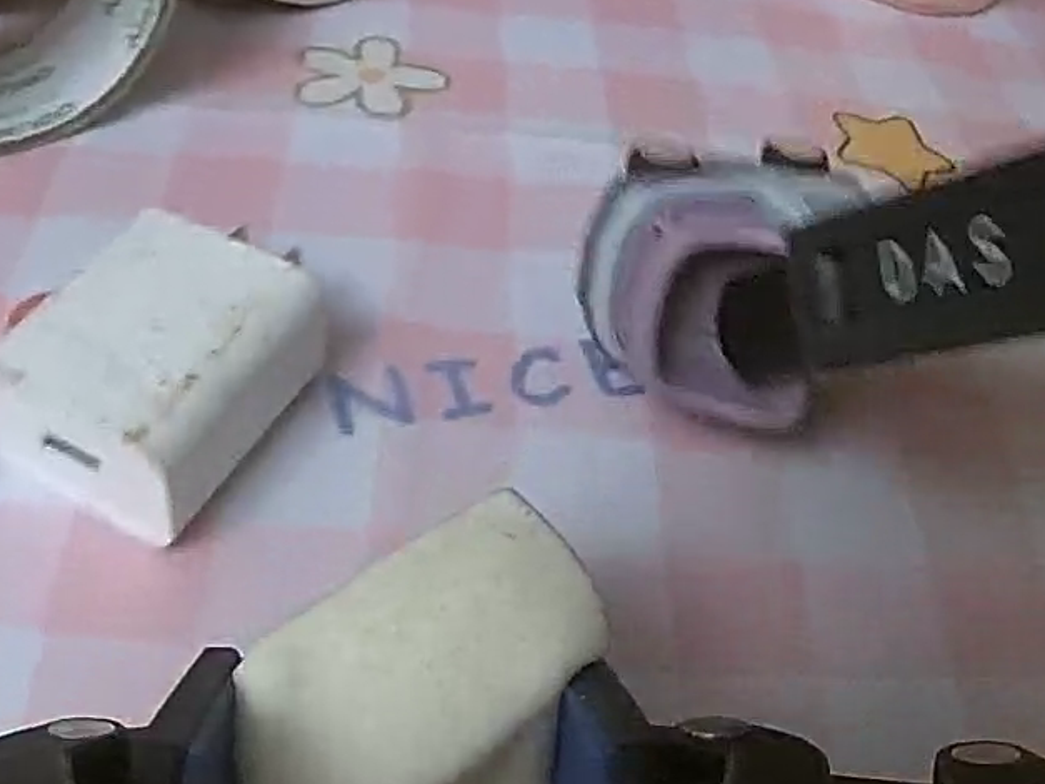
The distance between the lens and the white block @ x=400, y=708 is 131 mm.
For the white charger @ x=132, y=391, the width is 57 mm.
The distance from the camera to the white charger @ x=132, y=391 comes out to 202 mm.
